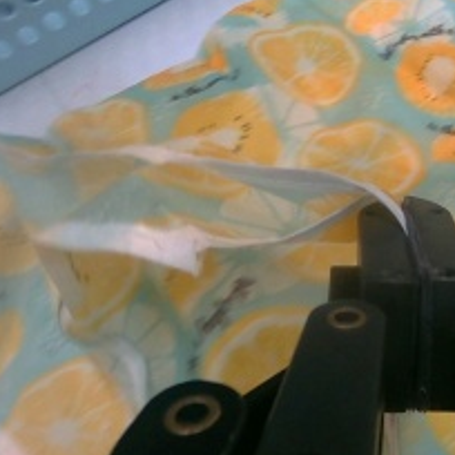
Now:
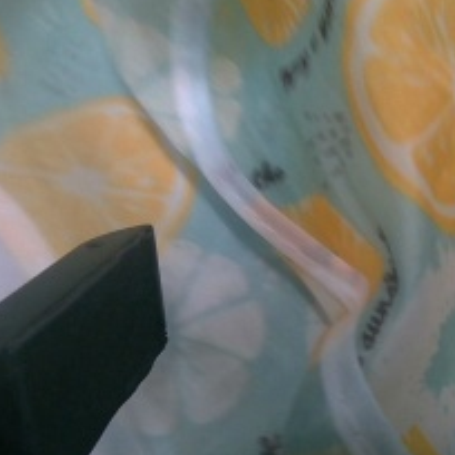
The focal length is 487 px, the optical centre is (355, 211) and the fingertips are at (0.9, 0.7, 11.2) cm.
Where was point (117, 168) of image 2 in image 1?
[87, 416]
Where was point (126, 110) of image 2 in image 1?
[91, 367]
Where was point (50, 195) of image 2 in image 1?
[43, 447]
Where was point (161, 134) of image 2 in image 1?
[116, 387]
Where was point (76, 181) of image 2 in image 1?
[60, 432]
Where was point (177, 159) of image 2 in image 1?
[126, 407]
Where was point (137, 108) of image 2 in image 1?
[100, 365]
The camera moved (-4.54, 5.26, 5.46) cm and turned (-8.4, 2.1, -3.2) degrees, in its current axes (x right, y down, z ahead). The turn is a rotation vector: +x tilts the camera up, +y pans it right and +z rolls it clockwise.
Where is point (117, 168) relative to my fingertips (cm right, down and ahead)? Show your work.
In image 1: (87, 416)
Lens distortion: small
With the camera's turn undone = (87, 416) rotated by (8.4, -2.1, 3.2) degrees = (68, 325)
Shift in y = 325 - 168 = 157 px
Pixels from centre = 325 - 211 = 114 px
Depth = (focal length * move down - pixels from centre * move ahead) / shift = (487 * 5.26 - 114 * 5.46) / 157 = (2561.62 - 622.44) / 157 = 1939.18 / 157 = 12.4 cm
Right of the camera = (x - centre x) * depth / focal length = (117 - 355) * 12.4 / 487 = -6.1 cm
Down from the camera = (y - centre y) * depth / focal length = (168 - 211) * 12.4 / 487 = -1.1 cm
From the fingertips = (right, down, depth) - fingertips = (-6.1, -1.1, 12.4) - (0.9, 0.7, 11.2) = (-7.0, -1.8, 1.2) cm
Would closing now pinch that exact spot? no
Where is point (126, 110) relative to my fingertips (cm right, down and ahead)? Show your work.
In image 1: (91, 367)
Lens distortion: small
With the camera's turn undone = (91, 367) rotated by (8.4, -2.1, 3.2) degrees = (70, 279)
Shift in y = 279 - 110 = 169 px
Pixels from centre = 279 - 211 = 68 px
Depth = (focal length * move down - pixels from centre * move ahead) / shift = (487 * 5.26 - 68 * 5.46) / 169 = (2561.62 - 371.28) / 169 = 2190.34 / 169 = 13.0 cm
Right of the camera = (x - centre x) * depth / focal length = (126 - 355) * 13.0 / 487 = -6.1 cm
Down from the camera = (y - centre y) * depth / focal length = (110 - 211) * 13.0 / 487 = -2.7 cm
From the fingertips = (right, down, depth) - fingertips = (-6.1, -2.7, 13.0) - (0.9, 0.7, 11.2) = (-7.0, -3.4, 1.8) cm
Would closing now pinch that exact spot? no
